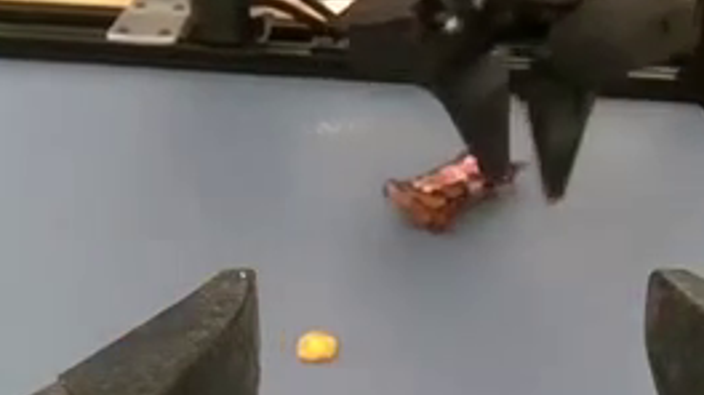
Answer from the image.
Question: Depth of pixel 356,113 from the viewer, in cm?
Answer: The camera is 59.1 cm from pixel 356,113.

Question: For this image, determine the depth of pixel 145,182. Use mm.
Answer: Pixel 145,182 sits about 504 mm away.

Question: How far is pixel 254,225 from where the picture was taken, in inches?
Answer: Pixel 254,225 sits about 18.6 in away.

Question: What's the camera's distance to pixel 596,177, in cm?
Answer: Pixel 596,177 sits about 53.5 cm away.

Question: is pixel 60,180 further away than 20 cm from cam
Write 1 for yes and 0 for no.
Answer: 1

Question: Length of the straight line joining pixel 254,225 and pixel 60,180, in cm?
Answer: Somewhere around 12.0 cm.

